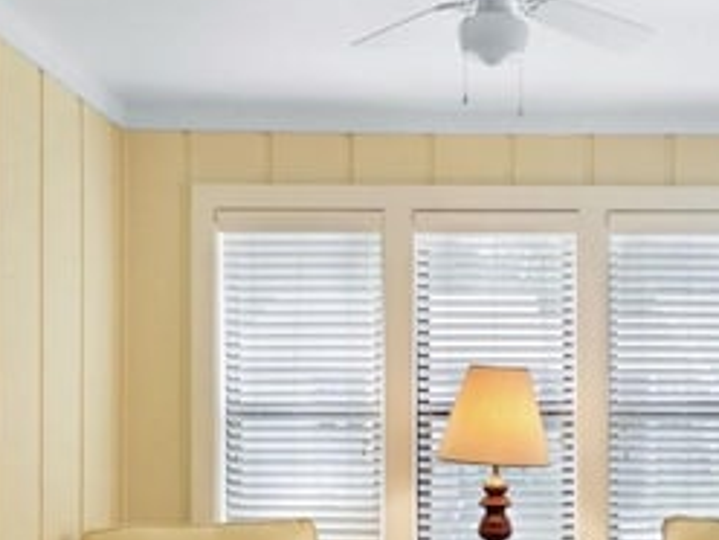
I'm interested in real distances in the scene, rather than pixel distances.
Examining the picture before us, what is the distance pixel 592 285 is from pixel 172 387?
170cm

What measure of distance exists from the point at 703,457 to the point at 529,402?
93 centimetres

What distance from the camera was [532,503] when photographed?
4.11 meters

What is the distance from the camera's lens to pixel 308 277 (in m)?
4.29

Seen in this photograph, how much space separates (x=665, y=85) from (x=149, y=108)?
1.99m

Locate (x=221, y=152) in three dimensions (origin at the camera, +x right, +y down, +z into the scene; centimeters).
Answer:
(-53, -46, 436)

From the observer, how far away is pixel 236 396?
4291mm

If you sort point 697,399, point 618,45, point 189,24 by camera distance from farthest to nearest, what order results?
1. point 697,399
2. point 189,24
3. point 618,45

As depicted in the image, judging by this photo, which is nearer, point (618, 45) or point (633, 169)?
point (618, 45)

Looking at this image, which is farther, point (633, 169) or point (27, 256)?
point (633, 169)

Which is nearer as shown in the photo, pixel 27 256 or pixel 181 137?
pixel 27 256

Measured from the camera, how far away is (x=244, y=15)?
329 centimetres

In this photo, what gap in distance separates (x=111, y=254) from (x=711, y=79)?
2327mm

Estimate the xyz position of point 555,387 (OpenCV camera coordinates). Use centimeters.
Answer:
(77, 46, 414)

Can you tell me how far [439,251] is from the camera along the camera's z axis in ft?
13.9

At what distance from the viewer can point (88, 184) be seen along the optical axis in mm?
4015

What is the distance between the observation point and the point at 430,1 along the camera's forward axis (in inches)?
122

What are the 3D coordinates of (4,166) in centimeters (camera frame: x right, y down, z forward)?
(-103, -29, 331)

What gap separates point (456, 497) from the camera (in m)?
4.15

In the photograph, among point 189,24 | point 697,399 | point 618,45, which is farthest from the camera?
point 697,399

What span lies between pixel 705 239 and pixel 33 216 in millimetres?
2472

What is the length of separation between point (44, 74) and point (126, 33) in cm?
32

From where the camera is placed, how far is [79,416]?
12.7 feet
